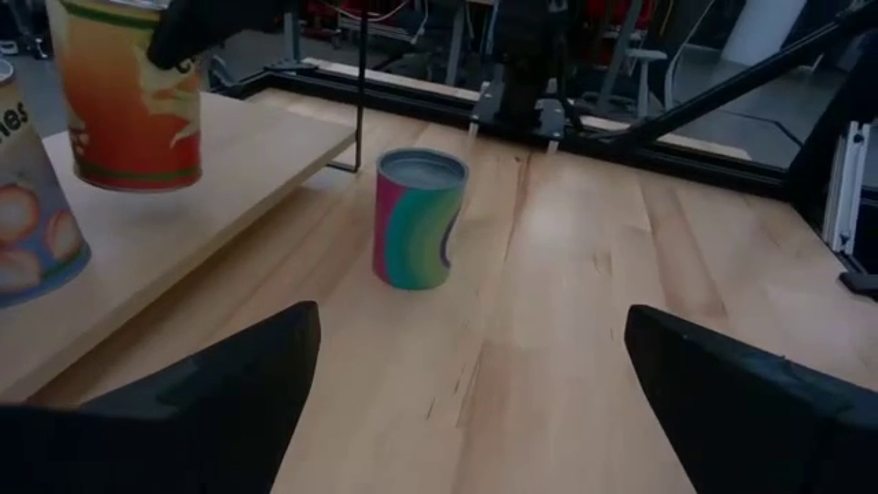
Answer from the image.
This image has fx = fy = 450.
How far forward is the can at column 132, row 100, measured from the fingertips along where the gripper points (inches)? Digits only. 5.7
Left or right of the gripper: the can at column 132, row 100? left
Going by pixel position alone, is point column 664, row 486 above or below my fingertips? below
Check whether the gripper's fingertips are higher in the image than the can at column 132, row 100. no
